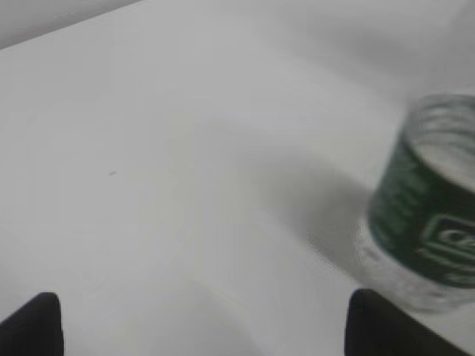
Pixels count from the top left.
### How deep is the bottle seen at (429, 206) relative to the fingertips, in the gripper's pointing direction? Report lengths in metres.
0.041 m

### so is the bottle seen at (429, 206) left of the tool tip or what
No

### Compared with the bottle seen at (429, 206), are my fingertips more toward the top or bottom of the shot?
Bottom

